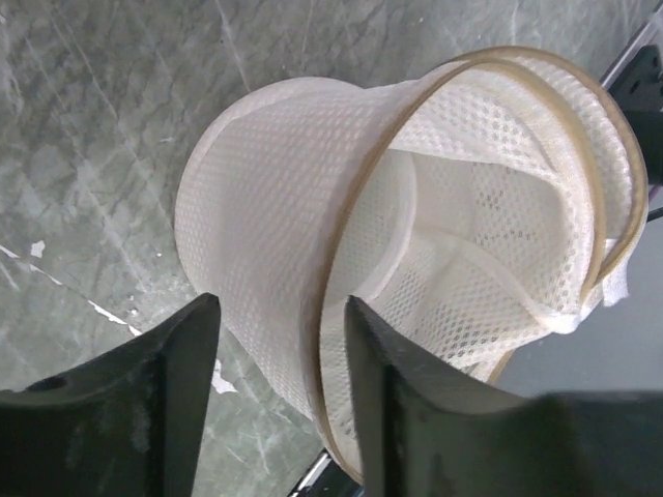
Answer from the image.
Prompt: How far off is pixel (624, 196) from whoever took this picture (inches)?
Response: 8.1 in

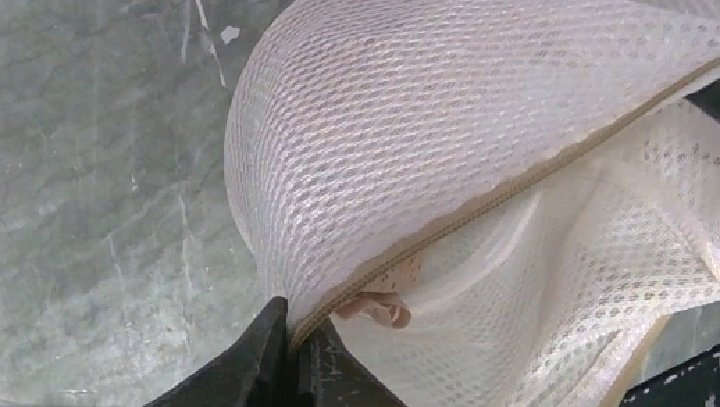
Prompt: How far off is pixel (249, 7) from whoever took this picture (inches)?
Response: 10.2 in

